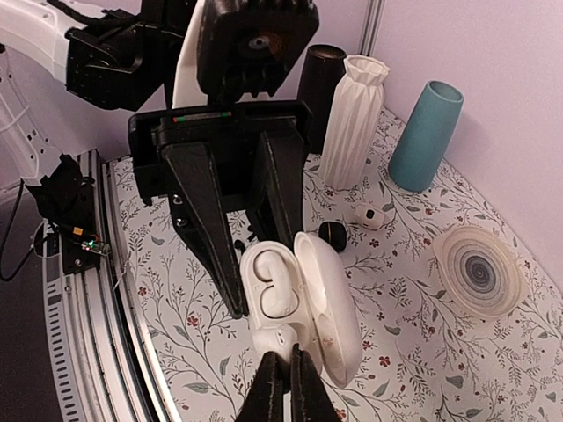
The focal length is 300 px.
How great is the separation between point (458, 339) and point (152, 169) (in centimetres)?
46.9

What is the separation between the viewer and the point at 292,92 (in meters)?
0.744

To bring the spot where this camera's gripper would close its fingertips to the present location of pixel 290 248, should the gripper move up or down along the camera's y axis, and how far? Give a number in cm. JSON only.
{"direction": "up", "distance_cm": 3.5}

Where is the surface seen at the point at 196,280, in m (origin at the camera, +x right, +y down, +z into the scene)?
(-0.128, 0.105, 0.425)

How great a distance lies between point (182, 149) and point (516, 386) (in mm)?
558

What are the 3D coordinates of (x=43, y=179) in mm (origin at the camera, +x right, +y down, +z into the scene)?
(-332, -41, 324)

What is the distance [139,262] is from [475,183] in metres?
0.703

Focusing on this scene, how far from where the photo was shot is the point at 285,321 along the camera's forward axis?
0.108 metres

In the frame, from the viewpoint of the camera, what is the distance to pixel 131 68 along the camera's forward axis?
0.177 meters

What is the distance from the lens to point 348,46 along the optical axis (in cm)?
72.0

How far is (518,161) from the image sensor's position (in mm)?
470

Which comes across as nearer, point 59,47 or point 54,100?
point 59,47

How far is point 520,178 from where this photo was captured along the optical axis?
47.8 centimetres

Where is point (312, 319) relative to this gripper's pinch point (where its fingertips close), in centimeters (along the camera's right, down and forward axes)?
(1.1, -0.9, 2.0)

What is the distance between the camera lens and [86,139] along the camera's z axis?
22.29 inches

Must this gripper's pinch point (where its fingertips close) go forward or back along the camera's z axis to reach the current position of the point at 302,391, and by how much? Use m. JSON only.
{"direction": "back", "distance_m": 0.025}

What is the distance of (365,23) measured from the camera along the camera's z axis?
0.678 m

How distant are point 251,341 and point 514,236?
57.1cm

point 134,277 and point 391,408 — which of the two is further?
point 134,277

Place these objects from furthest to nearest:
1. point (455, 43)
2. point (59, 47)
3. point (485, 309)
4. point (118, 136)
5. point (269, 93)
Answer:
point (118, 136) > point (455, 43) > point (485, 309) > point (59, 47) > point (269, 93)

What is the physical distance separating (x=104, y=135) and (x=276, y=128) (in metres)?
0.606

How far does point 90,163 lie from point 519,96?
89.4cm

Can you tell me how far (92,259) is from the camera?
1.360 ft

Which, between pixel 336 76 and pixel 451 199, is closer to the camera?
pixel 336 76

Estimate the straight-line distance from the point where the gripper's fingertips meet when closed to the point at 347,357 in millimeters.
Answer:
24

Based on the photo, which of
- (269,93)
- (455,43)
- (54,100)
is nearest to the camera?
(269,93)

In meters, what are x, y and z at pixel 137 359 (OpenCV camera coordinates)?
(-0.198, 0.205, 0.343)
